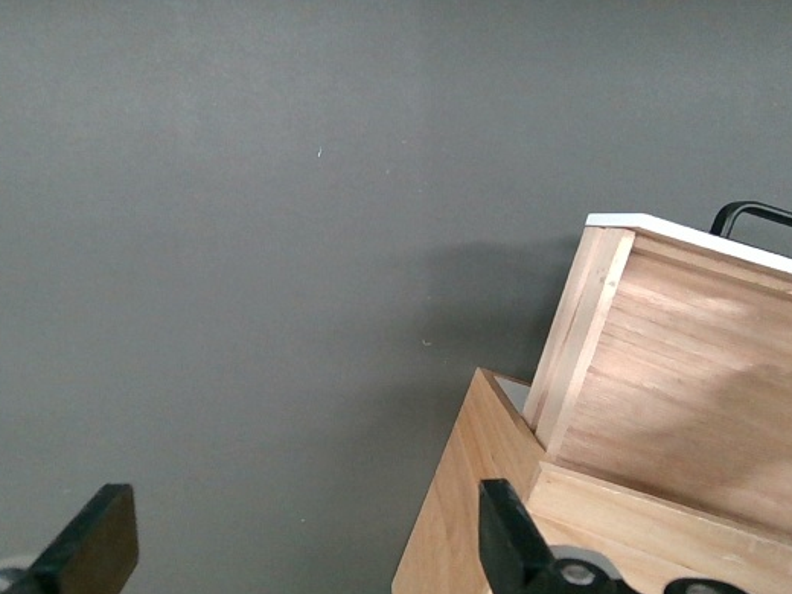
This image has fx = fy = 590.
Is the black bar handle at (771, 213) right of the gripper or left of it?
Right
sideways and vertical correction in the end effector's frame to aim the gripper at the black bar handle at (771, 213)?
11.6 inches to the right / 3.9 inches up
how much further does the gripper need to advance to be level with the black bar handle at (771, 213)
9.4 inches
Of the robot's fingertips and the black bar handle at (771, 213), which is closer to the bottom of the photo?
The robot's fingertips
